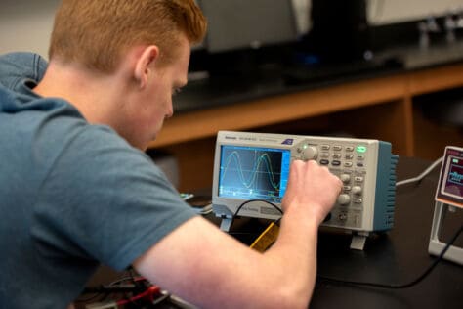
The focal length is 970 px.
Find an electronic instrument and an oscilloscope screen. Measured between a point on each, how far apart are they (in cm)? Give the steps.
Electronic instrument: pixel (271, 178), depth ≈ 176.6 cm
Oscilloscope screen: pixel (253, 172), depth ≈ 178.2 cm
Offset in the image plane ≈ 3.3 cm
Depth offset = 178.2 - 176.6 = 1.6 cm
Total distance = √(offset in the image plane² + depth offset²) = √(3.3² + 1.6²) = 3.7 cm
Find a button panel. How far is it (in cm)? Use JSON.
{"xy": [348, 173], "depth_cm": 170.3}
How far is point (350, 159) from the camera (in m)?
1.704
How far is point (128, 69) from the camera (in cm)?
152.9
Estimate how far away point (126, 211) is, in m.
1.356
